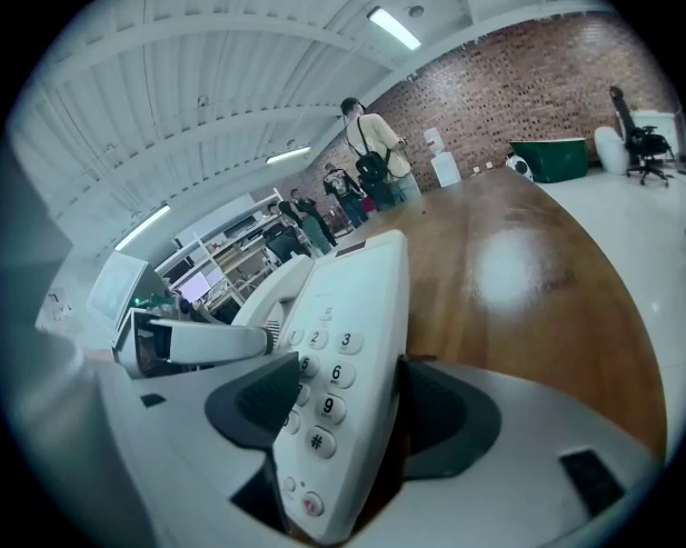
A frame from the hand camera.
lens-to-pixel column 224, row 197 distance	9.8 ft
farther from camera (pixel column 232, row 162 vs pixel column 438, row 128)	pixel column 232, row 162
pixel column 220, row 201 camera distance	9.7 ft
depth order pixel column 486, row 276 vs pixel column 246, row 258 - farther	pixel column 246, row 258
